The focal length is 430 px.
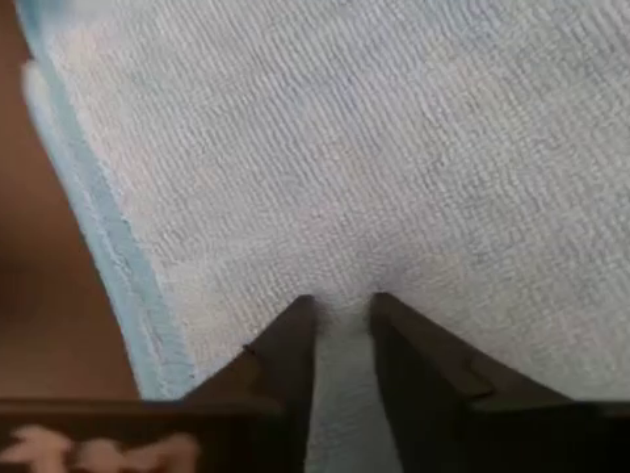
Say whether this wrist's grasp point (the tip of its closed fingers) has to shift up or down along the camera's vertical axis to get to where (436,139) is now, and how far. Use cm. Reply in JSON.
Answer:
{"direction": "up", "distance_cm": 4.3}

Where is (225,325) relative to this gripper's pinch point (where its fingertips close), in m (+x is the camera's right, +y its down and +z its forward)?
(-0.032, 0.006, 0.009)

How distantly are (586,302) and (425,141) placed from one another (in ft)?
0.17

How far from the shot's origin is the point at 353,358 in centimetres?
10.8

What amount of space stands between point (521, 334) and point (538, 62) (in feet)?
0.21

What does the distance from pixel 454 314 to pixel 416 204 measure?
1.10 inches

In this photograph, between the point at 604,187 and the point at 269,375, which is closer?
the point at 269,375

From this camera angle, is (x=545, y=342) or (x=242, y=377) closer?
(x=242, y=377)

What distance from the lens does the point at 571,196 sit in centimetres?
9.7

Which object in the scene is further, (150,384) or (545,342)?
(150,384)

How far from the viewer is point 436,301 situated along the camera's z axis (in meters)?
0.10

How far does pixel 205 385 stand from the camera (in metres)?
0.06

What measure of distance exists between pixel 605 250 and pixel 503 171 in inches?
1.08

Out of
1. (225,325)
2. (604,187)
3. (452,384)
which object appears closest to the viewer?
(452,384)

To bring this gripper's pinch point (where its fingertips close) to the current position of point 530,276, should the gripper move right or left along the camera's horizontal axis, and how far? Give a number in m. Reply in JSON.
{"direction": "right", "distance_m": 0.042}

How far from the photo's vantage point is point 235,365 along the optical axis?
0.220ft

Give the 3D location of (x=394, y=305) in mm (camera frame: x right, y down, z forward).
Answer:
(18, 16, 97)

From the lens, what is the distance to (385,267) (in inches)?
4.23

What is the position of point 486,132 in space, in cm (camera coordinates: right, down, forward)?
(4.1, -2.5, 10.3)

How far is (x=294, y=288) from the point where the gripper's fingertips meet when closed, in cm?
1.4

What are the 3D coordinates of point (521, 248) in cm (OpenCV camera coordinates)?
(4.7, 0.3, 9.8)

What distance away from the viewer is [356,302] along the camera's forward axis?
0.358 feet

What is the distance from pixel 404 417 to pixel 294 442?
0.03 m

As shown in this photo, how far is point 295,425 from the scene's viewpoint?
66 millimetres

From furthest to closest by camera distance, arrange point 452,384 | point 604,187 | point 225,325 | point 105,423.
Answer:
point 225,325 > point 604,187 > point 452,384 > point 105,423

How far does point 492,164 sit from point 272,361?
0.07 meters

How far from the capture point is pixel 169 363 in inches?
4.78
